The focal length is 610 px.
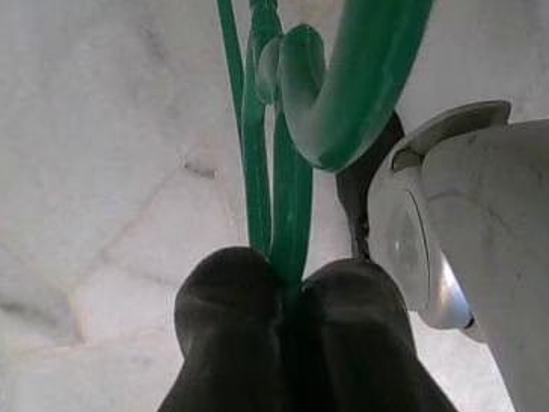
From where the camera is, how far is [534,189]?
0.558 ft

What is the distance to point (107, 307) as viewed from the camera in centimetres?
63.9

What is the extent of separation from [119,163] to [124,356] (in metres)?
0.210

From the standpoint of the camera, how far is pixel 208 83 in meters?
0.592

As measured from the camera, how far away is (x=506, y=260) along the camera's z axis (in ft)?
0.563

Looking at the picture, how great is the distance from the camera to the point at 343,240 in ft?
2.011

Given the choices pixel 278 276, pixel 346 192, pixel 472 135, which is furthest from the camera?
pixel 346 192

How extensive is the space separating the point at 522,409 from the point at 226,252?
4.17 inches

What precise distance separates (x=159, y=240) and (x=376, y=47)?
56.8cm

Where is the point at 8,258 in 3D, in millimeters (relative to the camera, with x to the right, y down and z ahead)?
(-284, 56, 634)

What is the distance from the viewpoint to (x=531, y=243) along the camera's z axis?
6.28 inches

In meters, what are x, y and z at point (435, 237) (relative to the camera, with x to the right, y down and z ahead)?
(0.068, 0.014, 0.266)

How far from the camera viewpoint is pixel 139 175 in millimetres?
612

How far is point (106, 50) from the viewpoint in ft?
1.944

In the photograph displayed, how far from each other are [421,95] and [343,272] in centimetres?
53.0

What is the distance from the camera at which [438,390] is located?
7.3cm

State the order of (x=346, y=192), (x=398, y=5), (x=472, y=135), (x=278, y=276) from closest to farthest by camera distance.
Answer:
(x=398, y=5)
(x=278, y=276)
(x=472, y=135)
(x=346, y=192)

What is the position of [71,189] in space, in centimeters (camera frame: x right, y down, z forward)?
(-20.7, -1.6, 61.9)

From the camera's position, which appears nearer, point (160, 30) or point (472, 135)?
point (472, 135)

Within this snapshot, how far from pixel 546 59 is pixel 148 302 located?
449 mm

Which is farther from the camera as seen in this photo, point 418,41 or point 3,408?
point 3,408

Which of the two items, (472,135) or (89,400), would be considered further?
(89,400)

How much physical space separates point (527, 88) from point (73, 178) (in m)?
0.445
